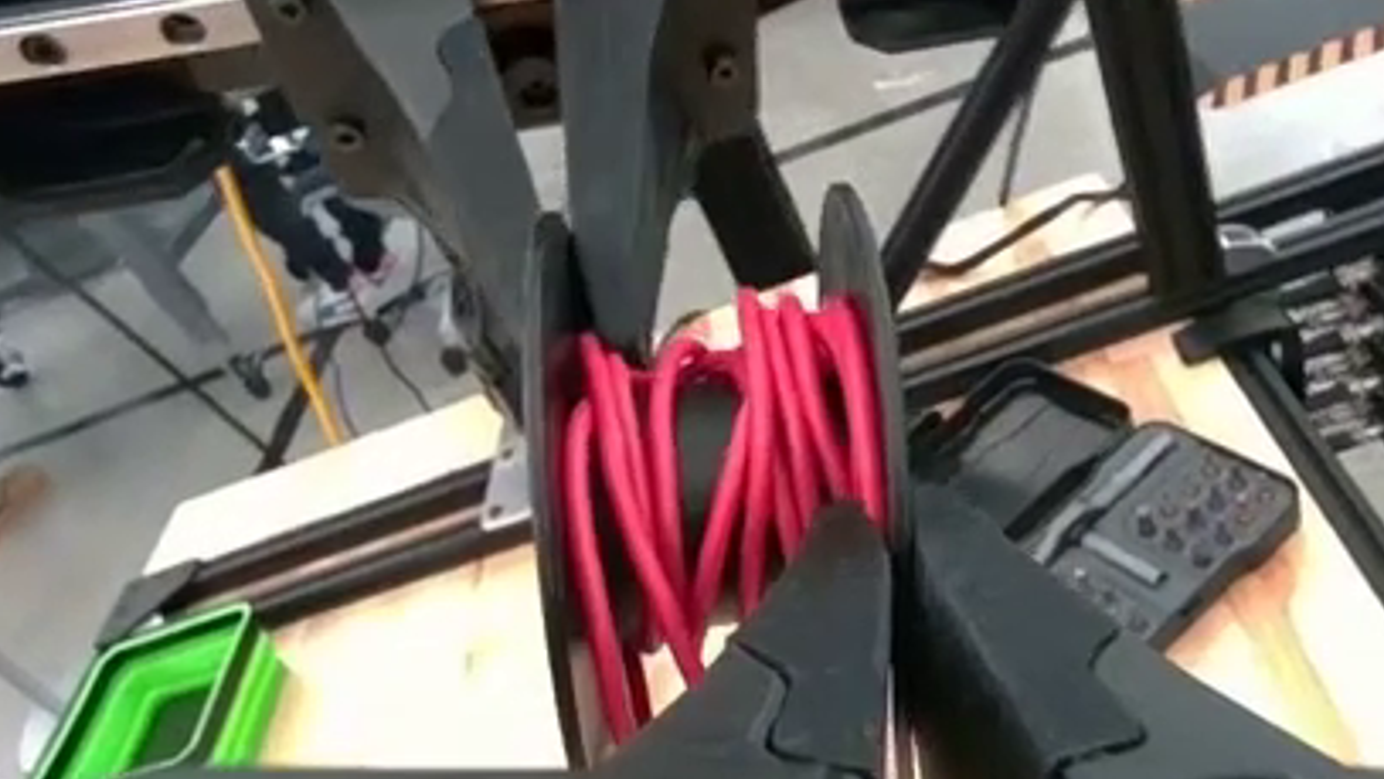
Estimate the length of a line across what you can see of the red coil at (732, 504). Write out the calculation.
Physical span ≈ 3.2 cm
Endpoints: (570, 544), (880, 468)
Apparent span = √((880 - 570)² + (544 - 468)²) = 319 px
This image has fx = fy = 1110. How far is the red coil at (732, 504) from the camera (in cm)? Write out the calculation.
Distance = focal length · physical span / apparent span = 1110 · 3.2 / 319 = 11.1 cm
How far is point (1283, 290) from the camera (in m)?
0.625
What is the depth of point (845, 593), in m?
0.081
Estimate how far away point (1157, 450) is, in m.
0.545
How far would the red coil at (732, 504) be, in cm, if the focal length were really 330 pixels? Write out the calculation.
Distance = focal length · physical span / apparent span = 330 · 3.2 / 319 = 3.3 cm
